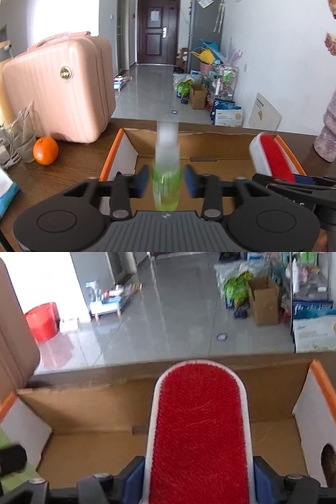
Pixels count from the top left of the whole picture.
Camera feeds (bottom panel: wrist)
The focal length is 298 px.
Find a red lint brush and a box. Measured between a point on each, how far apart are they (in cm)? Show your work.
Red lint brush: pixel (200, 448), depth ~ 13.4 cm
Box: pixel (334, 424), depth ~ 20.8 cm
Gap in the image plane ~ 10.1 cm
Depth gap = 20.8 - 13.4 = 7.4 cm
Distance = sqrt(gap in the image plane**2 + depth gap**2) = sqrt(10.1**2 + 7.4**2) = 12.5 cm
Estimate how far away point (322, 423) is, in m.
0.230
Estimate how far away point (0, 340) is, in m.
0.338
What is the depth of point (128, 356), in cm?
205.4
